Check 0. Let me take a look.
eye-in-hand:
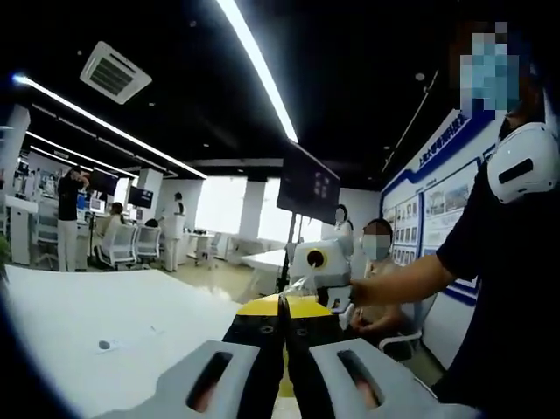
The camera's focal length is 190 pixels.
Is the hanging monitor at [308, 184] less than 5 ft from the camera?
Yes
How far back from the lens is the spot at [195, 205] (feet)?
Around 18.3 ft
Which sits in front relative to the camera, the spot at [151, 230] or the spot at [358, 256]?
The spot at [151, 230]
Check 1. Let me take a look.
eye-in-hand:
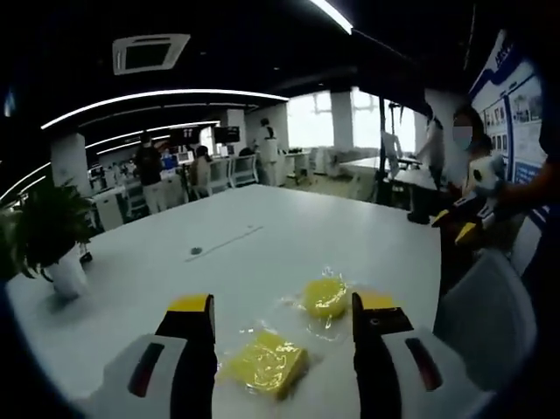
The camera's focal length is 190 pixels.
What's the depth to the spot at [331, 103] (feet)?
Around 14.8 ft
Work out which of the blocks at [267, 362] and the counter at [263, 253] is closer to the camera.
The blocks
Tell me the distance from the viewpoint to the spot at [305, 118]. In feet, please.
Around 17.0 ft
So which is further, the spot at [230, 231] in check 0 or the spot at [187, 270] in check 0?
The spot at [230, 231] in check 0
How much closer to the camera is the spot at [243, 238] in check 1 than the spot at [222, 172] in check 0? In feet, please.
16.3 ft
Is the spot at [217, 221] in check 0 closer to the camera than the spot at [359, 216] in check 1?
No
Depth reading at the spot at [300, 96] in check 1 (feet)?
Around 16.6 ft
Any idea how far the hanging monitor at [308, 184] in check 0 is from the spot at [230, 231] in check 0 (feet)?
Around 15.1 ft
